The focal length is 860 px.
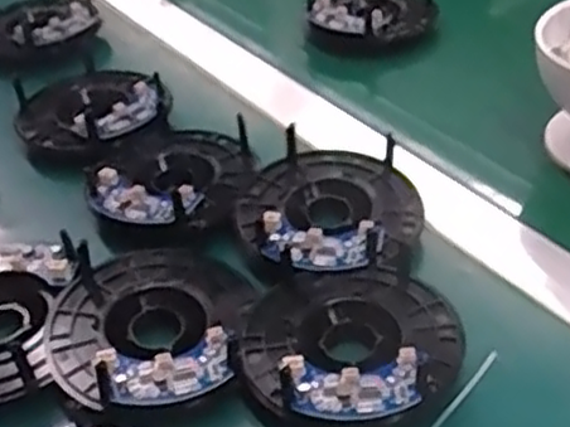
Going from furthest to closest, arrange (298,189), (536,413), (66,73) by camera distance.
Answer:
(66,73)
(298,189)
(536,413)

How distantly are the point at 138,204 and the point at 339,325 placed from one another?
0.472ft

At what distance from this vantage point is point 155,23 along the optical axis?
1050 millimetres

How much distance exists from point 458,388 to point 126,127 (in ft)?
0.925

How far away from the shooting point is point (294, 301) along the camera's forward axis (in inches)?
16.40

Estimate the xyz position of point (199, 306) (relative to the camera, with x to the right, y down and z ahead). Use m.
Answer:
(-0.042, 0.046, 0.419)

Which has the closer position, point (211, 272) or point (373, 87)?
point (211, 272)

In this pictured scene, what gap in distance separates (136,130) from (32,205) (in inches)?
3.19

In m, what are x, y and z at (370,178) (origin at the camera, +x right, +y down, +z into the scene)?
(0.049, -0.020, 0.496)

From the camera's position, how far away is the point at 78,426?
0.359m

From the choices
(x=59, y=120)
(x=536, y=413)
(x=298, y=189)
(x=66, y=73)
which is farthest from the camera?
(x=66, y=73)

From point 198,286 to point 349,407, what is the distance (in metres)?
0.117

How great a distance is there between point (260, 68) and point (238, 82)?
37 mm

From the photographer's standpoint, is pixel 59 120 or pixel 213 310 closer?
pixel 213 310

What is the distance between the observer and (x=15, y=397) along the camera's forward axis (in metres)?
0.394

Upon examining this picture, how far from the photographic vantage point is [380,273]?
0.434m

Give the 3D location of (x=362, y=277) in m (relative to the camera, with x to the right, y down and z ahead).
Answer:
(0.039, 0.033, 0.432)

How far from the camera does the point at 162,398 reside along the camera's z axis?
372mm

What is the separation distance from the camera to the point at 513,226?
1.880 feet

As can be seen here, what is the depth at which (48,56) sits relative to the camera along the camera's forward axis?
26.21 inches

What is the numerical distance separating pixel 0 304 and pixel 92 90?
0.221 metres

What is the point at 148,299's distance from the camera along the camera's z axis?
16.79 inches

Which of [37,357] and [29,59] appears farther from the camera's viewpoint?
[29,59]
